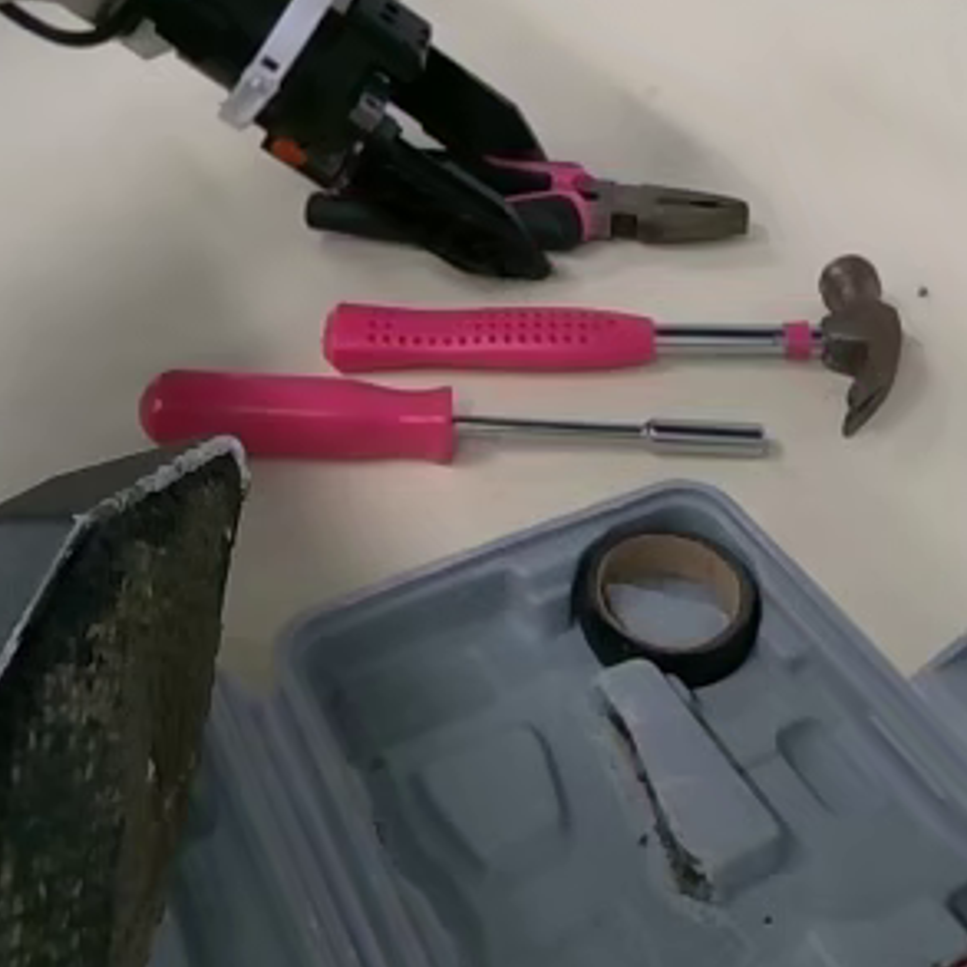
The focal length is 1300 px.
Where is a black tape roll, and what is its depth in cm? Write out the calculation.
Pixel: (628, 556)
Edge pixels: (574, 580), (756, 629)
Span in the image = sqrt((756 - 574)^2 + (629 - 580)^2) = 188 px
Real span ≈ 4.3 cm
Distance from the camera = focal length * real span / span in the image = 1300 * 4.3 / 188 = 29.7 cm
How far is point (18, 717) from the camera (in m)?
0.064
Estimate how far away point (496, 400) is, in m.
0.384
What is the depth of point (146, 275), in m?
0.436
